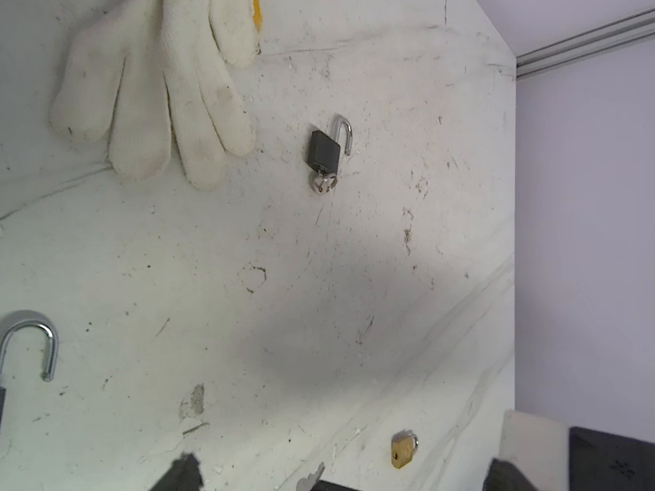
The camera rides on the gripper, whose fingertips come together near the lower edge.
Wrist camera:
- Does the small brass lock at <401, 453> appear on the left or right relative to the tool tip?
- Right.
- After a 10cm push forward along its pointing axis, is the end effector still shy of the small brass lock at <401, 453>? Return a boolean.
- True
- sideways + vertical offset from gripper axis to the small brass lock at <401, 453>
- Right: 5.7cm, down: 27.6cm.
